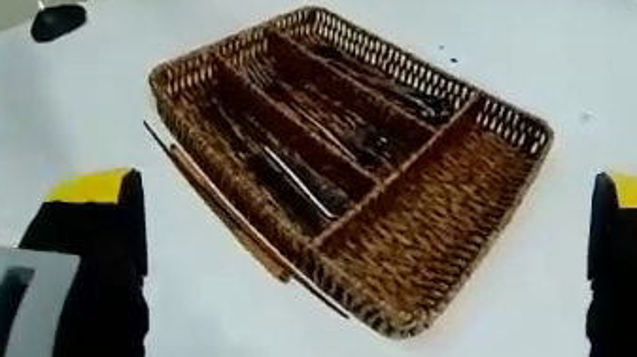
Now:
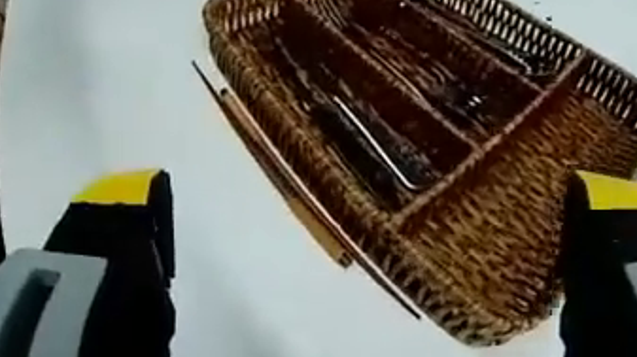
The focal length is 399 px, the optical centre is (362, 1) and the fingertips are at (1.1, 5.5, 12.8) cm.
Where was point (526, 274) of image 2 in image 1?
[432, 280]
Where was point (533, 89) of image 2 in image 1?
[429, 130]
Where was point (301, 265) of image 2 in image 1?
[249, 283]
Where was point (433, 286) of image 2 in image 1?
[350, 290]
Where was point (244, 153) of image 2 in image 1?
[195, 196]
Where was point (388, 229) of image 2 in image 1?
[310, 249]
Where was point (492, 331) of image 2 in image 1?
[398, 322]
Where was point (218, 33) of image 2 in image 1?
[164, 99]
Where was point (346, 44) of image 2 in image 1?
[269, 103]
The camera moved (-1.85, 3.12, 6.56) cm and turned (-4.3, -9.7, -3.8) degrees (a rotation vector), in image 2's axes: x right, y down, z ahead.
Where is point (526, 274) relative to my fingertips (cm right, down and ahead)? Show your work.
In image 1: (432, 280)
Lens distortion: too large to triangulate
Estimated depth ≈ 19.3 cm
Right of the camera ≈ 10.4 cm
Down from the camera ≈ 17.3 cm
From the fingertips = (right, down, depth) − fingertips = (10.4, 17.3, 19.3) − (1.1, 5.5, 12.8) = (9.3, 11.8, 6.5) cm
Between the fingers? no
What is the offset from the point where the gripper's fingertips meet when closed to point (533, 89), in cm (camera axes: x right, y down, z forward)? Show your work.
In image 1: (429, 130)
Lens distortion: too large to triangulate
Estimated depth ≈ 28.9 cm
Right of the camera ≈ 13.5 cm
Down from the camera ≈ 7.0 cm
From the fingertips = (right, down, depth) − fingertips = (13.5, 7.0, 28.9) − (1.1, 5.5, 12.8) = (12.4, 1.5, 16.1) cm
Between the fingers? no
